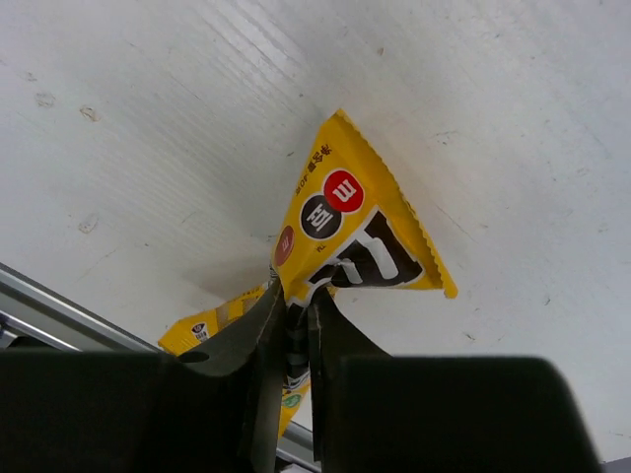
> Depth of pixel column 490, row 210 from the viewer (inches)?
5.4
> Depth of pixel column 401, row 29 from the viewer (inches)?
4.2
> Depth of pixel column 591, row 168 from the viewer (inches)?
4.9
